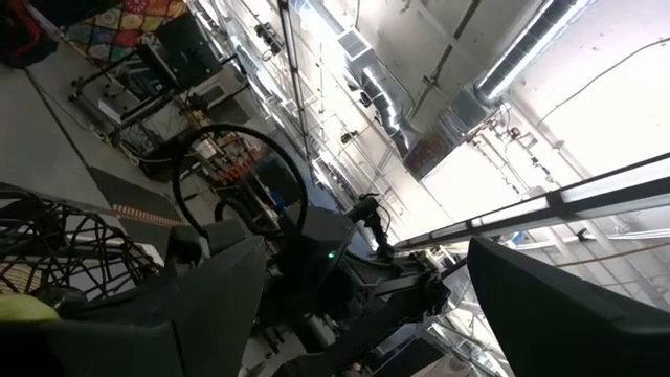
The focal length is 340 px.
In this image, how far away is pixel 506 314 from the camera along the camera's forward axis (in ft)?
0.281

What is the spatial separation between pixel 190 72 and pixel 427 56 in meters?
2.506

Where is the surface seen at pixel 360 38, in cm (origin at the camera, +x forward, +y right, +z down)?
(380.2, 25.4, -172.5)

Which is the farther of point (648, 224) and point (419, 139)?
point (419, 139)

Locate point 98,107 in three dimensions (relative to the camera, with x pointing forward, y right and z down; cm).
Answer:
(344.4, -245.3, -86.5)

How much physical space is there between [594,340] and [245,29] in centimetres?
598.4

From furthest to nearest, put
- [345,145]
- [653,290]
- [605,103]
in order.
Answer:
[345,145]
[653,290]
[605,103]

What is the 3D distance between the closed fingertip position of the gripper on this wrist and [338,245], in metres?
0.208

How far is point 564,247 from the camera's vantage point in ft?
10.245

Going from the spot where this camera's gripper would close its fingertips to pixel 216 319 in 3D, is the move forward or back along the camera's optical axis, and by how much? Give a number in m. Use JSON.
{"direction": "back", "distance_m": 0.038}

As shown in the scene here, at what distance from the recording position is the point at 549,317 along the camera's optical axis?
7.1 centimetres

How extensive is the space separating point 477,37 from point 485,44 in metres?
0.087

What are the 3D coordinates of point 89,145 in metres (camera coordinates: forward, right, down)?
(2.981, -2.206, -0.414)

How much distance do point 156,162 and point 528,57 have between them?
383.0 cm

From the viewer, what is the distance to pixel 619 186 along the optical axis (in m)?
1.554

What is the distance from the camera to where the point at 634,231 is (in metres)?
2.528

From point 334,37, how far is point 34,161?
2981mm

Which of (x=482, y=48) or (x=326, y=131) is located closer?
(x=482, y=48)

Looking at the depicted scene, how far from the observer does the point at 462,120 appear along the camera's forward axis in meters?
2.870

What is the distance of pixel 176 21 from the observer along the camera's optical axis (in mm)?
3430

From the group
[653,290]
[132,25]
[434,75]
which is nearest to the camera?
[653,290]

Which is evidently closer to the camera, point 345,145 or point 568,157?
point 568,157

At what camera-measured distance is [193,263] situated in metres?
0.344

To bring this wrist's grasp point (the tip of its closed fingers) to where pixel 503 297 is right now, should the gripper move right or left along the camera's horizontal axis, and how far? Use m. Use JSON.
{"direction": "right", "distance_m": 0.032}

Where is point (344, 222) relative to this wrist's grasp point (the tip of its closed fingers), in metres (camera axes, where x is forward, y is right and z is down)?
(0.237, -0.003, 0.012)

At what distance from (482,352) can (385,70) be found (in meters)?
4.122

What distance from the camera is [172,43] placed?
3.489 m
